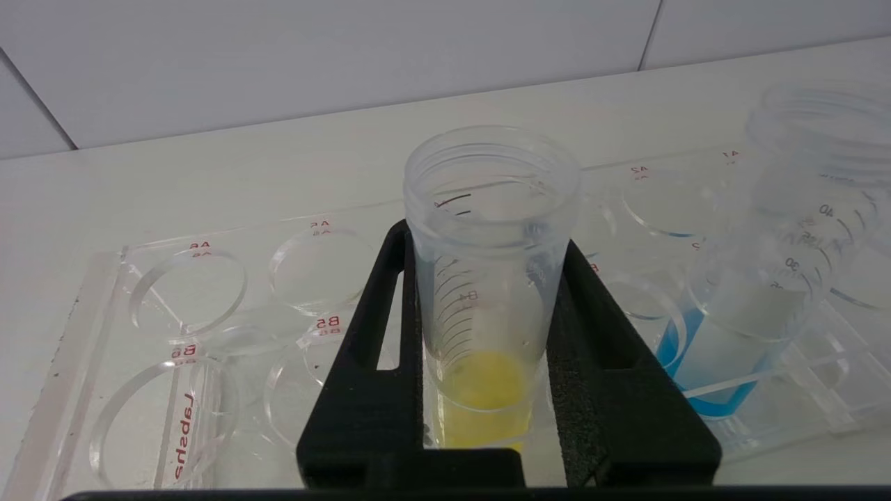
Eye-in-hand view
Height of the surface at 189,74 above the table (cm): 3.8
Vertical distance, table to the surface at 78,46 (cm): 6.1
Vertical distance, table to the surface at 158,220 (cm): 0.0
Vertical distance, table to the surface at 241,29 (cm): 6.0
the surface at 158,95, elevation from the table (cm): 2.8
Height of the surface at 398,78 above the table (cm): 1.8
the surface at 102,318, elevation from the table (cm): 0.0
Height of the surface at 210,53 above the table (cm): 4.9
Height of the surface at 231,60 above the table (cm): 4.3
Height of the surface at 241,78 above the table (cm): 3.2
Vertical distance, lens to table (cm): 17.7
